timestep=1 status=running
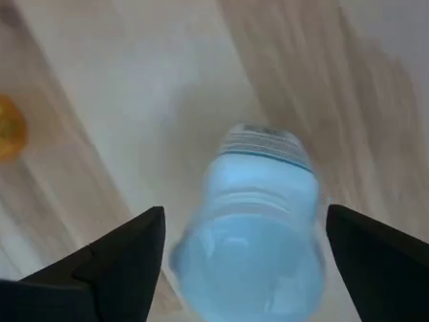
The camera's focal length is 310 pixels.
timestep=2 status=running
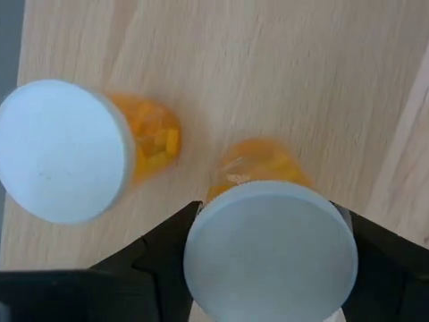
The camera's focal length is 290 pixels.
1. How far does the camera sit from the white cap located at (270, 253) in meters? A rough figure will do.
0.07 m
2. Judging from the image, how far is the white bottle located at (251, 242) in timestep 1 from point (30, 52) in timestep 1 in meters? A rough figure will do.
0.15 m
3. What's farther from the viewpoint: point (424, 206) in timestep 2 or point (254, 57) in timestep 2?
Point (424, 206) in timestep 2
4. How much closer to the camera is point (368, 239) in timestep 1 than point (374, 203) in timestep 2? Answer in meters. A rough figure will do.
0.19 m
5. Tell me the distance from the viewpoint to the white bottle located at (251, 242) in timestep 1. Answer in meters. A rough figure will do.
0.07 m
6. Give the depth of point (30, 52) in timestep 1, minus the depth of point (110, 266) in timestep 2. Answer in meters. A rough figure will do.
0.09 m
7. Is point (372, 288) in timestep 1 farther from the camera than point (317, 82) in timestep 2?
Nope
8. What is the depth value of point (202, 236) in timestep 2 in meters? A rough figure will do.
0.07 m
